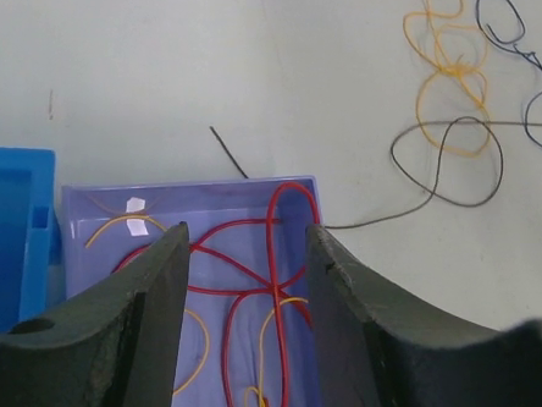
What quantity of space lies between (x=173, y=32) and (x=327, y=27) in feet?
0.519

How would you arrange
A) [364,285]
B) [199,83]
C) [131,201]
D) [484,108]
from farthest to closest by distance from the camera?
[484,108] > [199,83] > [131,201] > [364,285]

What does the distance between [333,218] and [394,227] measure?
6.1 cm

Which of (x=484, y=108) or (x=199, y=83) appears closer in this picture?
(x=199, y=83)

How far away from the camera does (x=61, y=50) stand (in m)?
0.372

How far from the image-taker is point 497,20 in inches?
22.36

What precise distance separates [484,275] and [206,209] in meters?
0.268

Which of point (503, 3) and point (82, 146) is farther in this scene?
point (503, 3)

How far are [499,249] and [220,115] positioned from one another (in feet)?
0.972

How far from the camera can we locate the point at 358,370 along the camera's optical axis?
82mm

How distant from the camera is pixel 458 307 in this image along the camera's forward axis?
43.5 centimetres

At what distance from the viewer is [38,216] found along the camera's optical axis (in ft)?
0.765

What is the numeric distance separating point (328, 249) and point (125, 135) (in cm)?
29.1

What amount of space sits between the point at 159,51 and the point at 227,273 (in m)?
0.197

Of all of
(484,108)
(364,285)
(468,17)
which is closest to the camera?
(364,285)

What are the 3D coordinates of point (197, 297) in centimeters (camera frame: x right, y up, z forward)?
(-5.5, -6.9, 35.4)

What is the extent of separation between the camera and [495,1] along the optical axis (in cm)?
57.7

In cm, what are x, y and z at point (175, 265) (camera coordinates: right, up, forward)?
(-2.5, -1.6, 12.2)

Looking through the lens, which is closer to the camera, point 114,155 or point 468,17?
point 114,155

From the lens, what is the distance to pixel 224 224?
0.376 m

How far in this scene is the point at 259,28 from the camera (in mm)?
445

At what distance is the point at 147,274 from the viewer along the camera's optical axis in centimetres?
10.2

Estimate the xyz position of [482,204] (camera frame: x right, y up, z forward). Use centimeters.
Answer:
(20.8, -0.1, 47.7)
